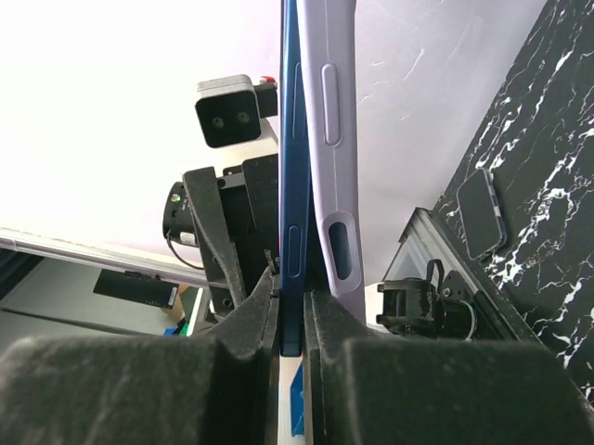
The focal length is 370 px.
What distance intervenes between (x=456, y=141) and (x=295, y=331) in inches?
27.96

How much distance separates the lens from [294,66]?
0.08 m

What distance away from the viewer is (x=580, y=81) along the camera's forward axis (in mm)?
464

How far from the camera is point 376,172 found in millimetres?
758

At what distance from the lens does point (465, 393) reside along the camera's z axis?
31 millimetres

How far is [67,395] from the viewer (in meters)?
0.03

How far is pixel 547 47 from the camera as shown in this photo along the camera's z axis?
1.753 ft

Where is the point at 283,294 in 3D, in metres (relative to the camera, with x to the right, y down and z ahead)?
(-0.004, 0.021, 0.111)

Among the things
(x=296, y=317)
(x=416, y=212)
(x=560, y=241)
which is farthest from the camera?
(x=416, y=212)

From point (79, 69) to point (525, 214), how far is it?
0.76m

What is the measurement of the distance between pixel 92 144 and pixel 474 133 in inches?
28.69

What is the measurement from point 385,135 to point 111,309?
3.19 m

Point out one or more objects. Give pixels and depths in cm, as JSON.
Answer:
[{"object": "blue phone", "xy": [290, 139], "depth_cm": 9.1}]

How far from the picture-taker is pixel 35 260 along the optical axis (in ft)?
11.15

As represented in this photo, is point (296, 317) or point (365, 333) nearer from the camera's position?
point (365, 333)

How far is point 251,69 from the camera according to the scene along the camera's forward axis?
635mm

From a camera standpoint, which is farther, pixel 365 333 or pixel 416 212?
pixel 416 212

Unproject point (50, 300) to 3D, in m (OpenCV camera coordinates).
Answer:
(-2.139, 0.647, 3.118)
